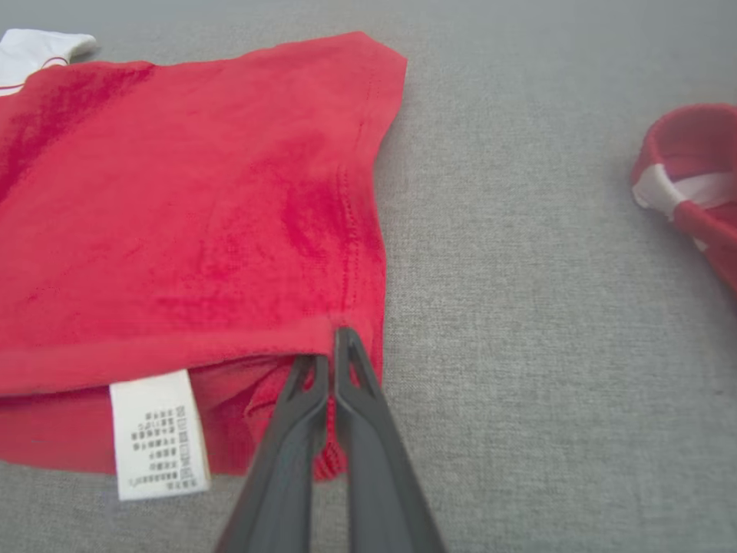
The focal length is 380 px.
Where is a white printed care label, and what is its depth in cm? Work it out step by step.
Location: (159, 433)
Edge pixels: (114, 443), (201, 429)
Size in the image = √((201 - 114)² + (443 - 429)²) = 88 px
True size ≈ 2.4 cm
Depth = focal length · true size / size in the image = 380 · 2.4 / 88 = 10.4 cm
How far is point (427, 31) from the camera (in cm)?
23.8
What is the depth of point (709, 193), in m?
0.143
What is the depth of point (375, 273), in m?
0.154
